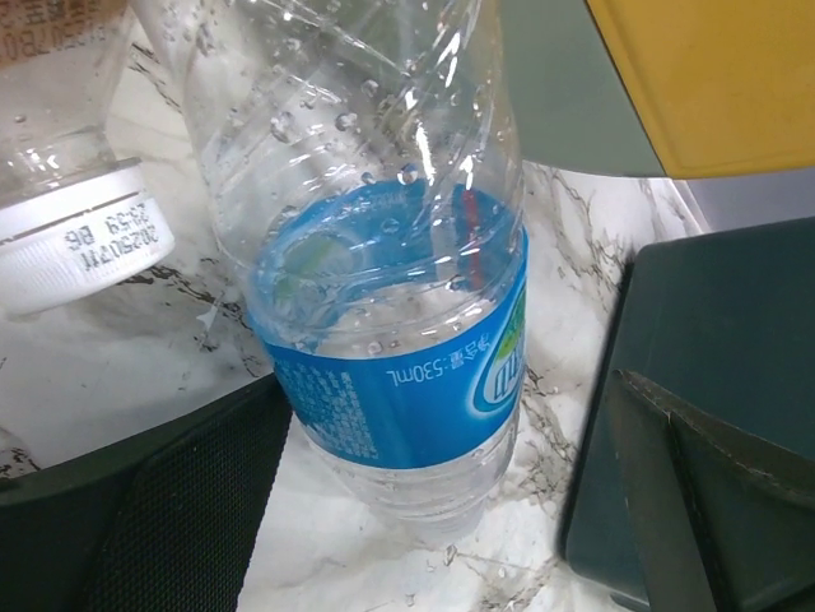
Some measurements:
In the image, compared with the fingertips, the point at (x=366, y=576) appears lower.
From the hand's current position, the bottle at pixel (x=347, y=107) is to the left.
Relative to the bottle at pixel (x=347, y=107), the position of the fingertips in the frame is lower.
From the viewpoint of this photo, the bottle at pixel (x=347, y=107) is 86 mm away.
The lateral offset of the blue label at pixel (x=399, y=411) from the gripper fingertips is 8 mm left.
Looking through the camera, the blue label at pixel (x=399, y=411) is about 111 mm away.
